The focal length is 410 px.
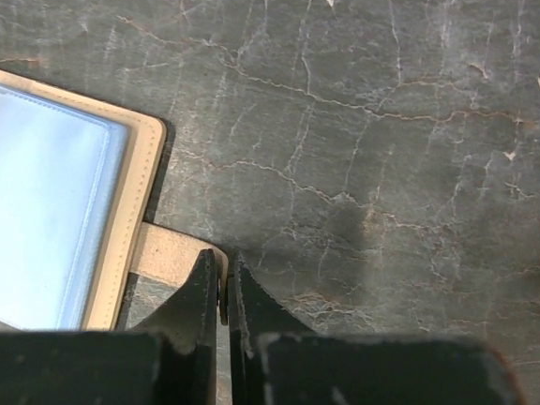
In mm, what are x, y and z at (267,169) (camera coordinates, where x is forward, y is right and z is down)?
(150, -1, -12)

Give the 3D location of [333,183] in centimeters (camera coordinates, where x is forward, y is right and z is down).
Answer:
(14.8, 2.2, -0.7)

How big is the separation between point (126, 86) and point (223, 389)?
116 mm

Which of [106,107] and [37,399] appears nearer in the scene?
[37,399]

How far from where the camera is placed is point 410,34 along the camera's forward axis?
0.458 ft

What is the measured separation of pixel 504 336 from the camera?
147 millimetres

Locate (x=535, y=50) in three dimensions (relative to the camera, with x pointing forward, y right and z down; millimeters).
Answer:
(136, 83, -48)

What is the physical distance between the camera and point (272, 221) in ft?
0.497

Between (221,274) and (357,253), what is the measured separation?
54 mm

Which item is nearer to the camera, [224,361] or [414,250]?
[224,361]

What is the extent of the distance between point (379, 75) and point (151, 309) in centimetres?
12.3

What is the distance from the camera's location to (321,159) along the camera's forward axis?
147mm

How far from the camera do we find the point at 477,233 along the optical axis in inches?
5.68

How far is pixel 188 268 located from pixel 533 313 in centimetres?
12.2

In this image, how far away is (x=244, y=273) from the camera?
0.116 meters

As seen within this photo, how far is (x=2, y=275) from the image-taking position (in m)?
0.160

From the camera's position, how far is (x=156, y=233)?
6.12 inches

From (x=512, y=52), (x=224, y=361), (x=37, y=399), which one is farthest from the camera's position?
(x=512, y=52)

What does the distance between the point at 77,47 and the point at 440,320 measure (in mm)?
170

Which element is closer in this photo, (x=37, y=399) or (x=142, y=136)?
(x=37, y=399)

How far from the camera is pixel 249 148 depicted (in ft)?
0.491

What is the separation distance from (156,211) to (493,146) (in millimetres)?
121

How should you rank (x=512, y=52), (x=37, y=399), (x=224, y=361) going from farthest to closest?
(x=512, y=52) → (x=224, y=361) → (x=37, y=399)
